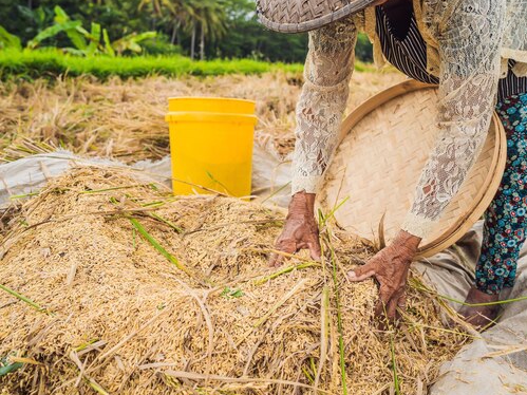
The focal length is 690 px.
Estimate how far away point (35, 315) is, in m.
1.385
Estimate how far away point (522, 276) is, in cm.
192.8
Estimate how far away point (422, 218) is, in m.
1.475
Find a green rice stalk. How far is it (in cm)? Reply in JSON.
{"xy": [513, 299], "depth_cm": 168.0}
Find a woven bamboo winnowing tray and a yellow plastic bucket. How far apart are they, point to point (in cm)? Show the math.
Woven bamboo winnowing tray: pixel (399, 167), depth ≈ 206.6 cm
Yellow plastic bucket: pixel (211, 145), depth ≈ 227.9 cm
Gap in the image plane ≈ 60.7 cm
Depth gap = 227.9 - 206.6 = 21.3 cm
Distance = sqrt(gap in the image plane^2 + depth gap^2) = sqrt(60.7^2 + 21.3^2) = 64.3 cm
